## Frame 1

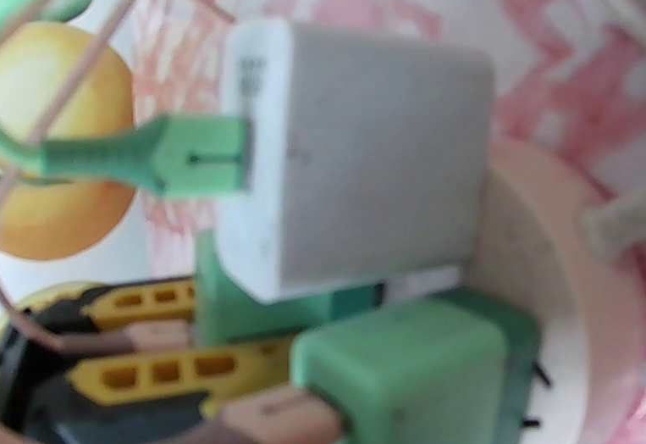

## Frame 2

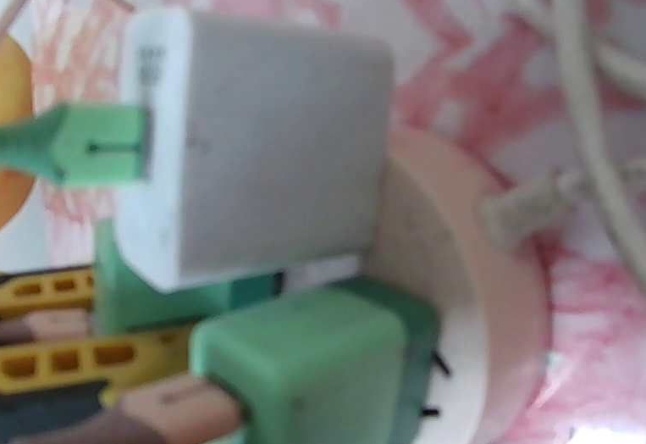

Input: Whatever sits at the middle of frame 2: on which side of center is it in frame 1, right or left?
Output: right
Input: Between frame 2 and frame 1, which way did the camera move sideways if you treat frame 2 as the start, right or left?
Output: left
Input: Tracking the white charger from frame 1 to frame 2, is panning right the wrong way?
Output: yes
